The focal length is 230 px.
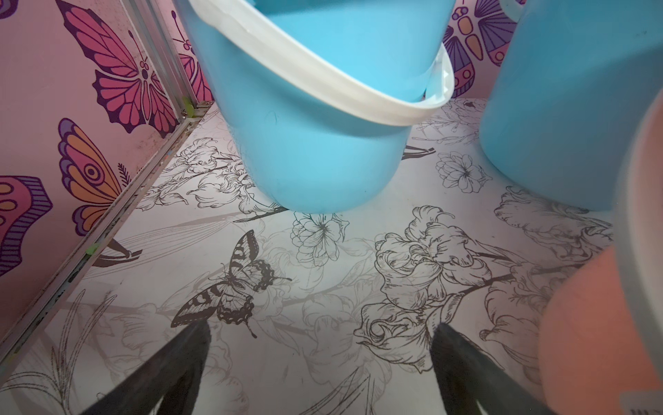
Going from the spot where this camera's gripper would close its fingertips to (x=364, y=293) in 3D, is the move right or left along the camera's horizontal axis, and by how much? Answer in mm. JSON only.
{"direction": "right", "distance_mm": 34}

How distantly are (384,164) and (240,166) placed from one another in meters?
0.182

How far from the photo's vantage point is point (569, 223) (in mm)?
210

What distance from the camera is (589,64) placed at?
153 millimetres

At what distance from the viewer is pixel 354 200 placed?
20.8cm

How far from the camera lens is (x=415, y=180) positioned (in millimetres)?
257

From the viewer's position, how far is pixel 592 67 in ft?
0.501

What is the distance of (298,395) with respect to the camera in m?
0.143

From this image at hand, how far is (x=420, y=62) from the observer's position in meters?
0.132

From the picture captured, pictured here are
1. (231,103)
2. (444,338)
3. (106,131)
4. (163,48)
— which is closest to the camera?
(444,338)

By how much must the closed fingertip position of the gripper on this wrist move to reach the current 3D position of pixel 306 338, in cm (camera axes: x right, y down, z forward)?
(-1.0, 3.8, 6.8)

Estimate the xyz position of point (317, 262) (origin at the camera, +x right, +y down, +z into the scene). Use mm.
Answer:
(-3, 47, 200)

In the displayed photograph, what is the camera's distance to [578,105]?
16.8 cm

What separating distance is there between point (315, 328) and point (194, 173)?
0.750 feet

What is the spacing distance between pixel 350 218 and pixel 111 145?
0.986 feet

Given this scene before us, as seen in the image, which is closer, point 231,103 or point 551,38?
point 231,103

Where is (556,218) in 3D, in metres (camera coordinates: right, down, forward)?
(0.219, 0.013, 0.215)

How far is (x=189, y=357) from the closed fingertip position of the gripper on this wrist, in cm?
4.9

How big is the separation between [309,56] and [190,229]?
202 millimetres

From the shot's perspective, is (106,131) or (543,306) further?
(106,131)

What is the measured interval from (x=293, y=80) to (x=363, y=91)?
3.1 centimetres

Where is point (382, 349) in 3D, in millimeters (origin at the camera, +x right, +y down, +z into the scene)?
(42, 92, 156)

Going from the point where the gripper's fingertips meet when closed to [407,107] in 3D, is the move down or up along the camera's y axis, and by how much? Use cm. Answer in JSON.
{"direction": "up", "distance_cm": 9.8}

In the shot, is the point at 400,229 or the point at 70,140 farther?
the point at 70,140

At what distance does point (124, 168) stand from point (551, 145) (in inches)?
17.82

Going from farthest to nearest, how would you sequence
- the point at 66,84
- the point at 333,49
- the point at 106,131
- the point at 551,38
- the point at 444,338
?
the point at 106,131 → the point at 66,84 → the point at 551,38 → the point at 333,49 → the point at 444,338

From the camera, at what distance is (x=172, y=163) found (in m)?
0.307
